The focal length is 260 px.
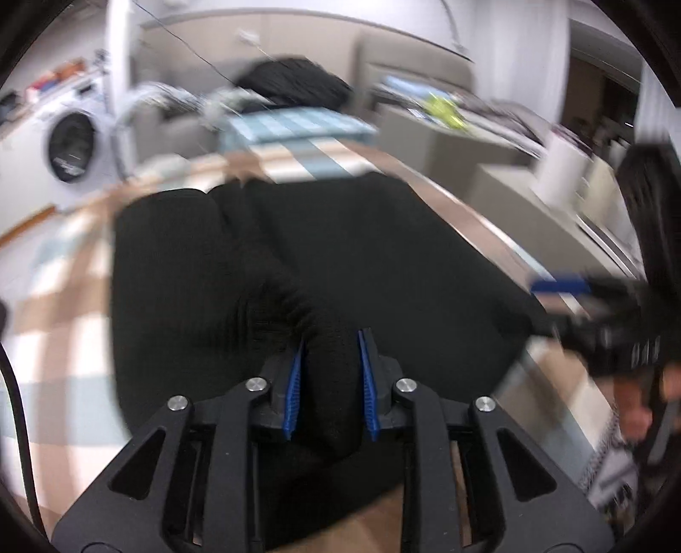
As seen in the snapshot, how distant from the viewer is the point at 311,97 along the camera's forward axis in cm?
172.4

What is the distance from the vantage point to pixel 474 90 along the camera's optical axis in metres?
3.273

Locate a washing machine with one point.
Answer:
[70,147]

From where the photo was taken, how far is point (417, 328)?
21.0 cm

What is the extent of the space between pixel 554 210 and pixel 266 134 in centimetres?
122.9

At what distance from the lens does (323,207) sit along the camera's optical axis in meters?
0.329

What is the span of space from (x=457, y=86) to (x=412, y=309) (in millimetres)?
4628

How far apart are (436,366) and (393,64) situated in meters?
3.765

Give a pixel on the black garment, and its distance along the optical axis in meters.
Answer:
(324,255), 0.259 meters

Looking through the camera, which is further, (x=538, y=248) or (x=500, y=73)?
(x=500, y=73)

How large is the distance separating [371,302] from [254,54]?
3.031 metres

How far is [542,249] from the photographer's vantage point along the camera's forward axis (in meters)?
0.406

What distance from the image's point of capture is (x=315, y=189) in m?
0.362

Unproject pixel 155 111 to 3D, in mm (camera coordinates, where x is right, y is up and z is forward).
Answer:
(-1223, 1087, 1275)

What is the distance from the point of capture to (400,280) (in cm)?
24.9

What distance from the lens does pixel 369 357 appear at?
0.295 ft

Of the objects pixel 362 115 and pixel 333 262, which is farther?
pixel 362 115

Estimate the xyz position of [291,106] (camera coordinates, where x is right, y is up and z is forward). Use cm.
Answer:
(-30.0, 122.6, 171.8)

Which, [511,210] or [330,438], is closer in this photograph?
[330,438]
